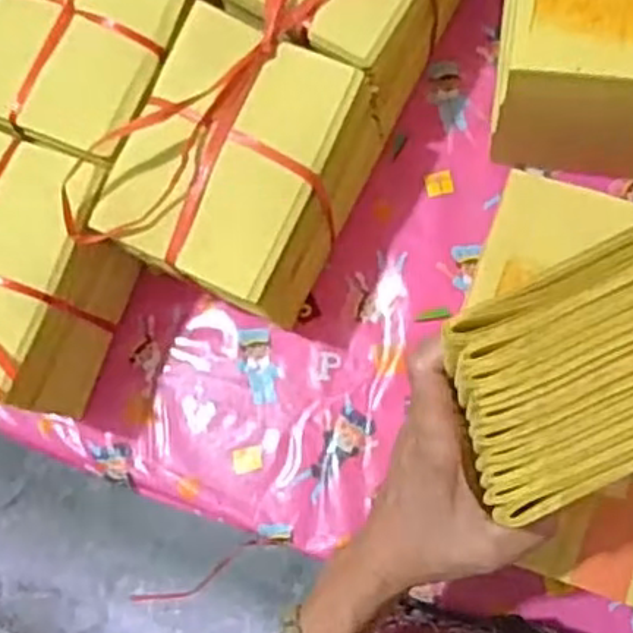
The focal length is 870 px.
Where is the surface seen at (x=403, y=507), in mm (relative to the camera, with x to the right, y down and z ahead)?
(44, 97, 432)

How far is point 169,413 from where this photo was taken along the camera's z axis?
674mm

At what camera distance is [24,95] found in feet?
1.934

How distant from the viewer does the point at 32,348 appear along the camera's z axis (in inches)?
21.98

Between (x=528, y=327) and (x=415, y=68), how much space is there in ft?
1.189

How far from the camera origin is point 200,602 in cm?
138.5

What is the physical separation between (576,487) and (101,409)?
0.417 m

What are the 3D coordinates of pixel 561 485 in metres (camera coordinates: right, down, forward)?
(0.105, 0.073, 0.362)

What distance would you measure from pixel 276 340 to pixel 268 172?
15.9 cm

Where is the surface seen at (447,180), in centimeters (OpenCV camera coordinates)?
(10.3, -10.3, 67.9)

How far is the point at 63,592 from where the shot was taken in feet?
4.638

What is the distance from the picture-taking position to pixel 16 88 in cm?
59.0

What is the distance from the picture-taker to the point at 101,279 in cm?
63.0

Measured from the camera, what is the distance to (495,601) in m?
0.616

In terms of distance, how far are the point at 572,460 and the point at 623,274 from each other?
0.271ft

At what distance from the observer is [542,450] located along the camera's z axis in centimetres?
36.3
